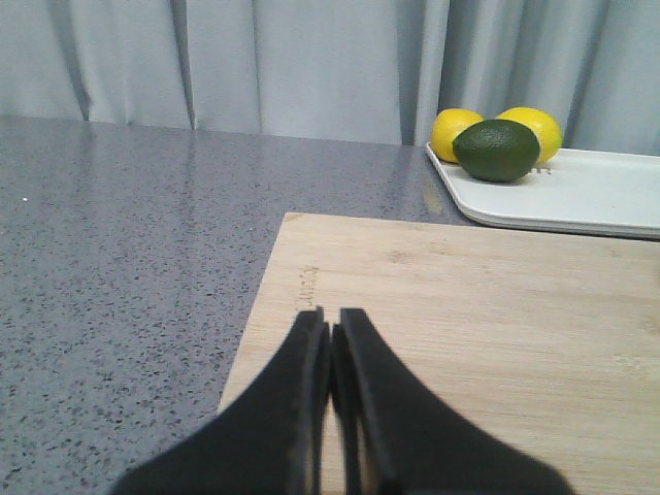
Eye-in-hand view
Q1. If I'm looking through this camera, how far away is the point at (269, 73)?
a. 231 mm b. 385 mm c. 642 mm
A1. c

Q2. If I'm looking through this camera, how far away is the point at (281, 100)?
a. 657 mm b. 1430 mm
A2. a

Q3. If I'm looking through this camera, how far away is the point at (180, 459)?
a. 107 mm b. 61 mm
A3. b

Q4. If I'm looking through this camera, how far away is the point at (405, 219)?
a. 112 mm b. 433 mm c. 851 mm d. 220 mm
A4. b

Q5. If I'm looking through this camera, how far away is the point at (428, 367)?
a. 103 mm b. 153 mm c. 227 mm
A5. c

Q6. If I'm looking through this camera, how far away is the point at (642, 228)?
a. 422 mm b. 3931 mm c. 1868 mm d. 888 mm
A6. a

